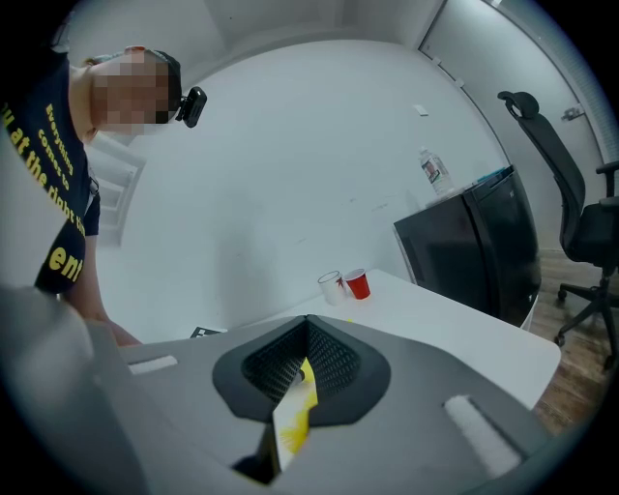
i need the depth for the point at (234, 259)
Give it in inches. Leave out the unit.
23.9

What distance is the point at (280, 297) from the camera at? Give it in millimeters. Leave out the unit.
609

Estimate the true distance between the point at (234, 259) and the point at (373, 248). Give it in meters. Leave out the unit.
0.617

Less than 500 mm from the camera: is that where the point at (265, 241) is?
nope

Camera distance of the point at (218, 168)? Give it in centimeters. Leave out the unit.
60.3

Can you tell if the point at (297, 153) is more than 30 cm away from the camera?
yep

